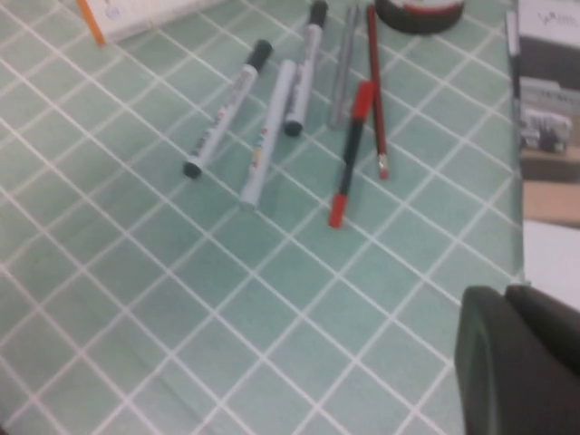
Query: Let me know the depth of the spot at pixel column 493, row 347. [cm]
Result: around 8.8 cm
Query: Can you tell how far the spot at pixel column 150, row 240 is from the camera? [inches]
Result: around 16.4 in
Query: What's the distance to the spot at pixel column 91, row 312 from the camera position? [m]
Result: around 0.392 m
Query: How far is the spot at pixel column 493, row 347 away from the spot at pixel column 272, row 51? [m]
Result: around 0.452 m
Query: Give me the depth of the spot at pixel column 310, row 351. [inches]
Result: around 14.8 in
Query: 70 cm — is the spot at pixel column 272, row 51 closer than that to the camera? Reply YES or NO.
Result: YES
